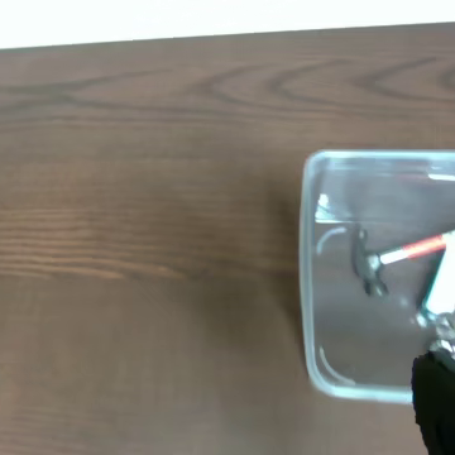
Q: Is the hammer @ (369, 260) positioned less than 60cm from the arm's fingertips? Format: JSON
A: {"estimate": true}
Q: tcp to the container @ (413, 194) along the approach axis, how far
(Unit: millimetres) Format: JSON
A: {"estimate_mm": 304}
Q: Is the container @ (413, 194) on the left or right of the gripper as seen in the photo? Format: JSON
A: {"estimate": "right"}
